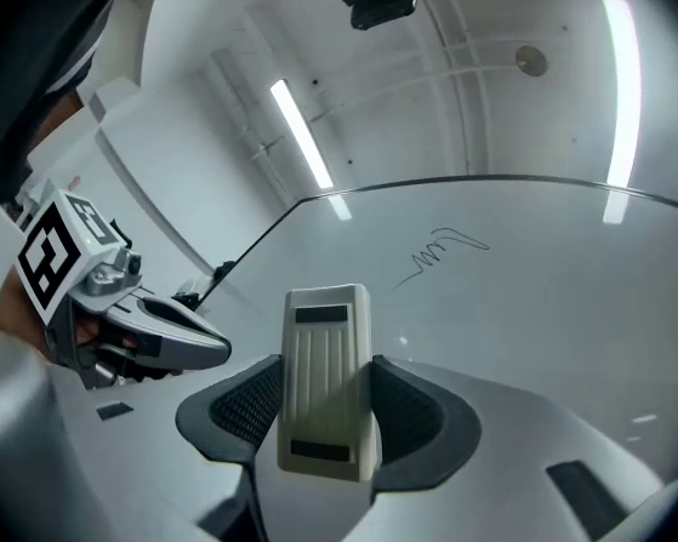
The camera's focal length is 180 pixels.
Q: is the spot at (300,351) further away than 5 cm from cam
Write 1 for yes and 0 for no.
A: 1
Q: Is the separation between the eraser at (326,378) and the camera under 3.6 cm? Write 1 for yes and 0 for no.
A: 0
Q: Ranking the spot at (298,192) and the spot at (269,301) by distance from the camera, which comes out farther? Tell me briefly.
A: The spot at (298,192), I'd say.
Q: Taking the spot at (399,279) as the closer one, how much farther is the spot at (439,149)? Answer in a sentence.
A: It's 133.2 cm deeper.
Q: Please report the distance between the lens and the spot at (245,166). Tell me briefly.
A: Depth: 233.5 cm.
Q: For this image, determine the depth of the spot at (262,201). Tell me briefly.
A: 268.9 cm or so.
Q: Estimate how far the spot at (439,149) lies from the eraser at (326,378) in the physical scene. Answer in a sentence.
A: My estimate is 222.2 cm.
